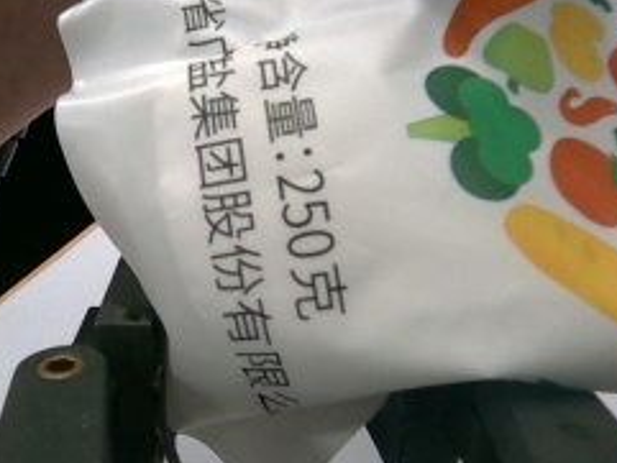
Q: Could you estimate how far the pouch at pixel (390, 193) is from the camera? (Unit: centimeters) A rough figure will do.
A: The pouch at pixel (390, 193) sits about 7 cm away.
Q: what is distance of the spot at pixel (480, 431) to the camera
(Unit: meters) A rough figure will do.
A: Roughly 0.07 m from the viewpoint.
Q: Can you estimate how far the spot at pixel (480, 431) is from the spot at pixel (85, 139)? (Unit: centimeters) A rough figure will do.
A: Estimated: 6 cm.
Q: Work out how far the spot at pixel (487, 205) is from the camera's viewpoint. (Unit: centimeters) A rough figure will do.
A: Its depth is about 7 cm.
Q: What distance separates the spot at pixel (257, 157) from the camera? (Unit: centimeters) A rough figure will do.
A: It's about 7 cm away.
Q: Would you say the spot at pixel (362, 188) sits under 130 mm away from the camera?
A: Yes
